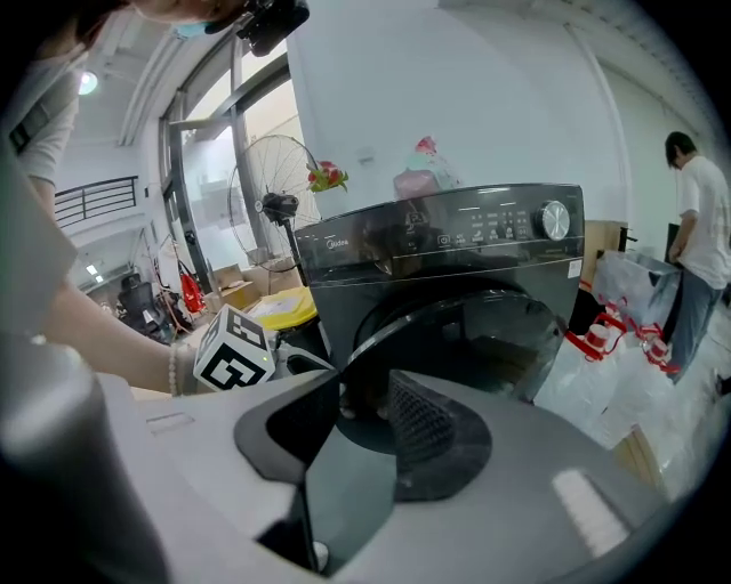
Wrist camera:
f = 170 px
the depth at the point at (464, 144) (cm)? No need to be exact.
68 cm or so.
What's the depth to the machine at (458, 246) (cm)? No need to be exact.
Around 25 cm.
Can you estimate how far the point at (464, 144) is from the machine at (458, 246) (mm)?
Close to 898 mm.
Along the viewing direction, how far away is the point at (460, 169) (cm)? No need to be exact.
I'd estimate 75 cm.
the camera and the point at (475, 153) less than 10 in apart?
No.
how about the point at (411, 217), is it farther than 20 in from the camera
No.
